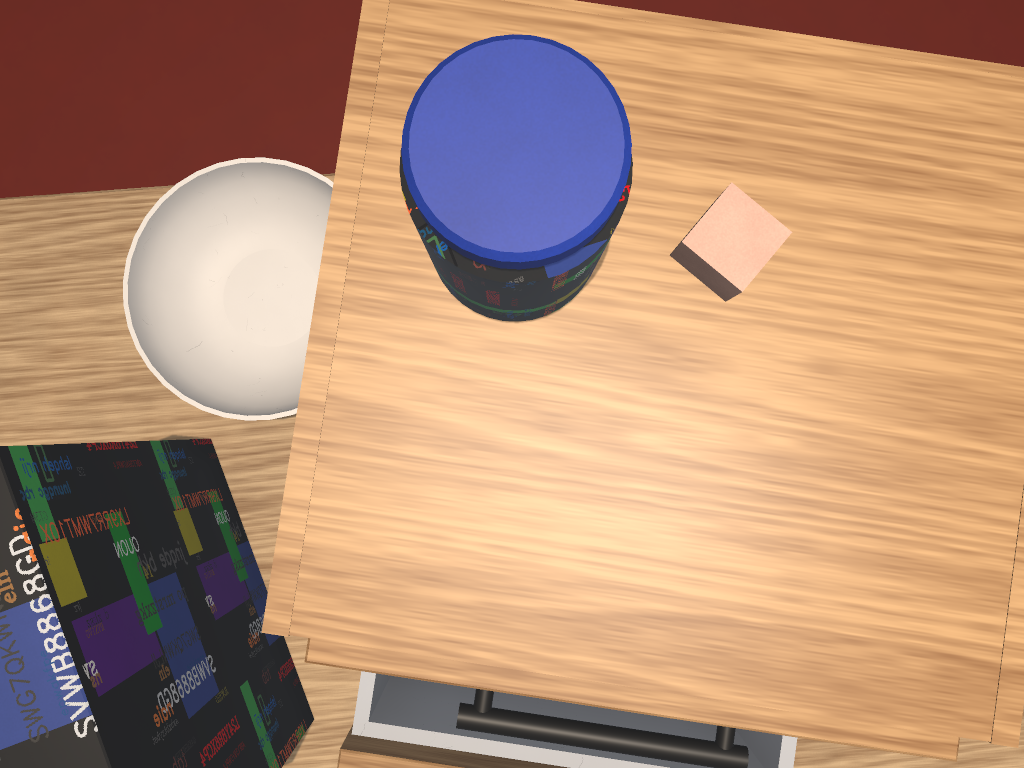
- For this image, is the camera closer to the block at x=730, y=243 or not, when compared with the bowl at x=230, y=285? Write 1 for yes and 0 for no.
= 1
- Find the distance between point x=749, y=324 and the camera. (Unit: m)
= 0.362
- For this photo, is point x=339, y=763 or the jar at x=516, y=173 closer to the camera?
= jar at x=516, y=173
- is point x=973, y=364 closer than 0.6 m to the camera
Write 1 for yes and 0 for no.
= 1
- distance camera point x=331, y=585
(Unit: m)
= 0.358
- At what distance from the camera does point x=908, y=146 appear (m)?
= 0.365
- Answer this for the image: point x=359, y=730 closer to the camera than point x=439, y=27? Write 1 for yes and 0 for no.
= 0
